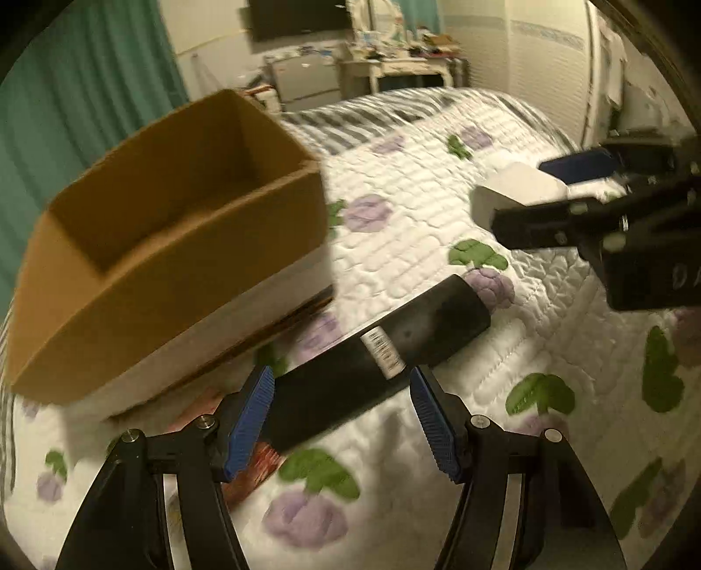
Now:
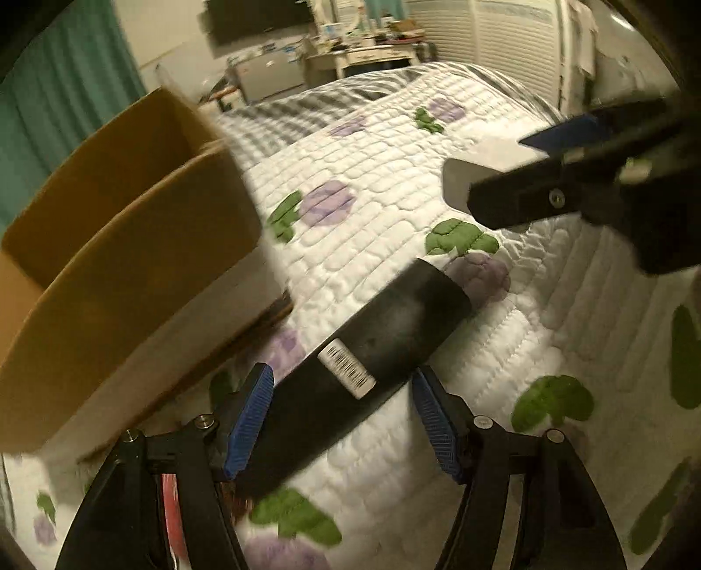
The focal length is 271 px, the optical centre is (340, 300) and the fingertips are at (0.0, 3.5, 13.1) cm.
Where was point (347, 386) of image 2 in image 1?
[381, 366]
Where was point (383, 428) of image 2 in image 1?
[404, 403]
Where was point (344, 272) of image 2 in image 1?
[379, 272]
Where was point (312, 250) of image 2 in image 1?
[352, 252]
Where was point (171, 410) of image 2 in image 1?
[216, 375]
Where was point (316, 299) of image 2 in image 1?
[354, 292]
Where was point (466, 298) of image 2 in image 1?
[483, 305]
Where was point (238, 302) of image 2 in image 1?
[291, 289]
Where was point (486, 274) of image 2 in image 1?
[496, 286]
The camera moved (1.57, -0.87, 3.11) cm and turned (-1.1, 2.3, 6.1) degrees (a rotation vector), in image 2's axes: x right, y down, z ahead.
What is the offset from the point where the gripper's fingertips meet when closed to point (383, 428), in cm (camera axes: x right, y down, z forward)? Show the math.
In image 1: (404, 403)
Lens distortion: too large to triangulate
Depth ≈ 11.1 cm
Right of the camera ≈ 2.0 cm
Down from the camera ≈ 5.8 cm
Offset = (right, down, depth) - fingertips = (2.0, 5.8, 11.1) - (0.0, 3.5, 13.1) = (2.0, 2.3, -2.0) cm
Would closing now pinch that exact spot? maybe
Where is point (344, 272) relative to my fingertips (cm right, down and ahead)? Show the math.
In image 1: (379, 272)
Lens distortion: small
Without the rotation = (379, 272) rotated by (1.1, -2.3, -6.1) degrees = (365, 263)
Parallax in x = 365 - 344 = 21 px
Pixels from centre = 365 - 340 = 25 px
Depth = (focal length * move right - pixels from centre * move ahead) / parallax = (271 * 1.57 - 25 * 3.11) / 21 = (425.47 - 77.75) / 21 = 347.72 / 21 = 16.6 cm
Right of the camera = (x - centre x) * depth / focal length = (344 - 340) * 16.6 / 271 = 0.2 cm
Down from the camera = (y - centre y) * depth / focal length = (272 - 300) * 16.6 / 271 = -1.7 cm
Offset = (right, down, depth) - fingertips = (0.2, -1.7, 16.6) - (0.0, 3.5, 13.1) = (0.2, -5.2, 3.5) cm
Would closing now pinch that exact spot? no
